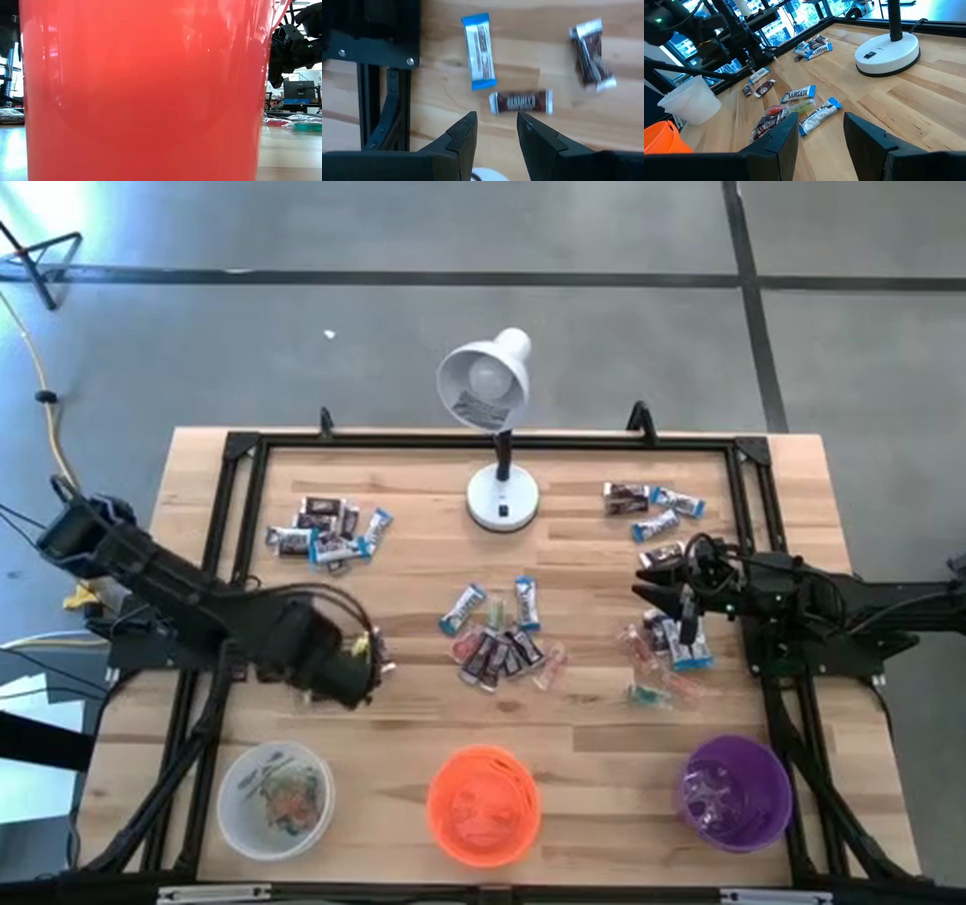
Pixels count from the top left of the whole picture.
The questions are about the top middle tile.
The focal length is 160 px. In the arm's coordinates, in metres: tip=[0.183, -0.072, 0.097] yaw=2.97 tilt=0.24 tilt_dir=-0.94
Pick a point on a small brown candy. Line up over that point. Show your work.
Small brown candy: pixel (521, 102)
Where the gripper would land: (506, 91)
Gap right in the picture ≈ 0.019 m
Gap up in the picture ≈ -0.013 m
Picture right, in the arm's axes = (cos(yaw), sin(yaw)) = (cos(2.97), sin(2.97)) = (-0.985, 0.171)
Picture up, in the arm's axes = (-sin(yaw), cos(yaw)) = (-0.171, -0.985)
Move = gap right * picture right + gap up * picture up = 0.019 * (-0.985, 0.171) + (-0.013) * (-0.171, -0.985) = (-0.016, 0.016) m
New position = tip + move = (0.183, -0.072) + (-0.016, 0.016) = (0.167, -0.056) m
Distance to move = sqrt((-0.016)^2 + 0.016^2) = 0.023 m
Lined up already (within 0.02 m)? 0.023 >= 0.02, so no
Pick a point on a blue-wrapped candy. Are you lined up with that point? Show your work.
Blue-wrapped candy: pixel (479, 51)
Where the gripper would land: (506, 91)
Gap right in the picture ≈ -0.034 m
Gap up in the picture ≈ 0.051 m
Picture right, in the arm's axes = (cos(yaw), sin(yaw)) = (cos(2.97), sin(2.97)) = (-0.985, 0.171)
Picture up, in the arm's axes = (-sin(yaw), cos(yaw)) = (-0.171, -0.985)
Move = gap right * picture right + gap up * picture up = -0.034 * (-0.985, 0.171) + 0.051 * (-0.171, -0.985) = (0.025, -0.056) m
New position = tip + move = (0.183, -0.072) + (0.025, -0.056) = (0.208, -0.128) m
Distance to move = sqrt(0.025^2 + (-0.056)^2) = 0.061 m
Lined up (within 0.02 m)? 0.061 >= 0.02, so no
